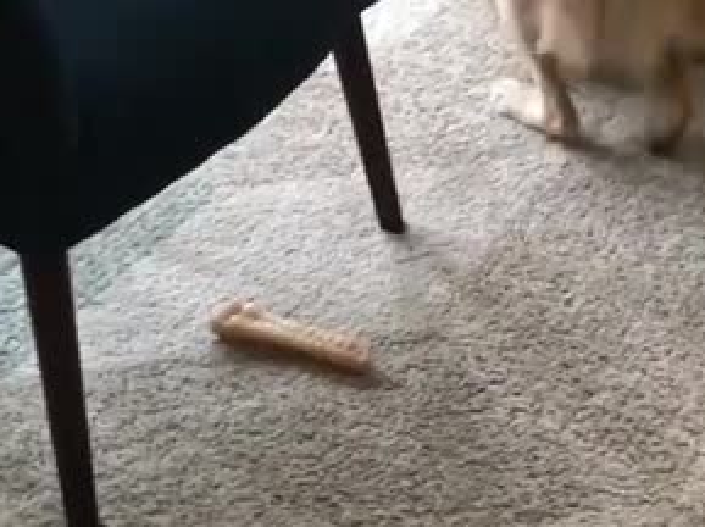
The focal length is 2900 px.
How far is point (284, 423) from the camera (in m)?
2.807
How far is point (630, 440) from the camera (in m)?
2.778
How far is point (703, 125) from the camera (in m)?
3.225
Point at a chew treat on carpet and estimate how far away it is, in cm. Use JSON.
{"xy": [291, 335], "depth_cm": 287.8}
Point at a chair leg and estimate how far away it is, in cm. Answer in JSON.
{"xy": [62, 386], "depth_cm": 261.1}
